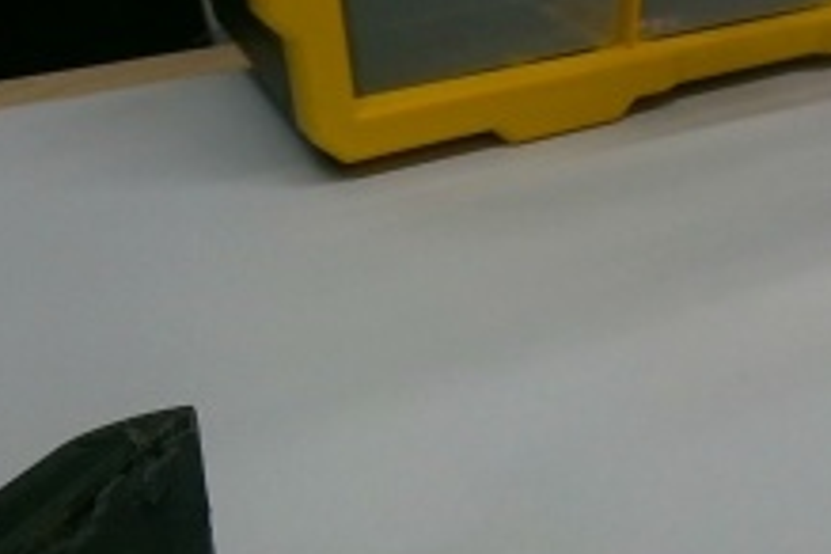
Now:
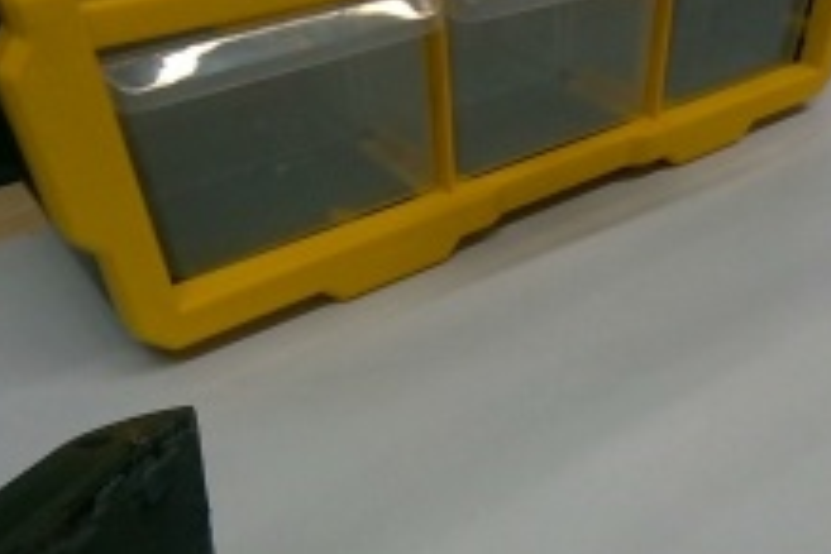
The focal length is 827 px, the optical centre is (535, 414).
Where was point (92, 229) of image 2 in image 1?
[288, 14]
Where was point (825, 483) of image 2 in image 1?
out of view
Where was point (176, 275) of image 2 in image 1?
[359, 88]
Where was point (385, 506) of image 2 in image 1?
[539, 313]
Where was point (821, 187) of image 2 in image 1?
out of view
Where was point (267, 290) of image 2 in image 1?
[441, 116]
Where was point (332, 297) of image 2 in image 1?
[501, 139]
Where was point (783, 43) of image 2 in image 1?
out of view
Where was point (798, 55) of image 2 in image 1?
out of view
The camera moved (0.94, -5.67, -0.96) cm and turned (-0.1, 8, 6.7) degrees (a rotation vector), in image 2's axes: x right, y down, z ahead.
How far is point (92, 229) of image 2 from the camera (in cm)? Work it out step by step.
Match in image 1: (288, 14)
Lens distortion: small
Corrected for the turn = (288, 14) rotated by (0.1, -8, -6.7) degrees = (107, 29)
Disparity in y = 29 - 229 = -200 px
Pixels from centre = 29 - 414 = -385 px
Depth = (focal length · move down - pixels from centre · move ahead) / disparity = (827 · (-5.67) - (-385) · (-0.96)) / (-200) = (-4689.09 - 369.6) / (-200) = -5058.69 / (-200) = 25.3 cm
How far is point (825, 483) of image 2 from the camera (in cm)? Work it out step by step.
Match in image 1: out of view, so can't triangulate
Estimated depth ≈ 26.3 cm
